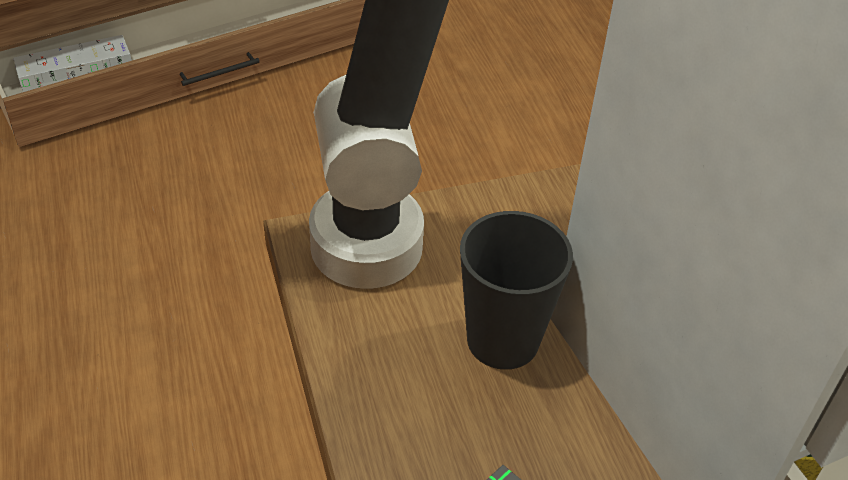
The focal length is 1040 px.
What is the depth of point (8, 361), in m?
1.676
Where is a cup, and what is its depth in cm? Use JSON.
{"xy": [513, 265], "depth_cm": 69.2}
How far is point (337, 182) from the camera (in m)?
0.660
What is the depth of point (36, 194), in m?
1.938
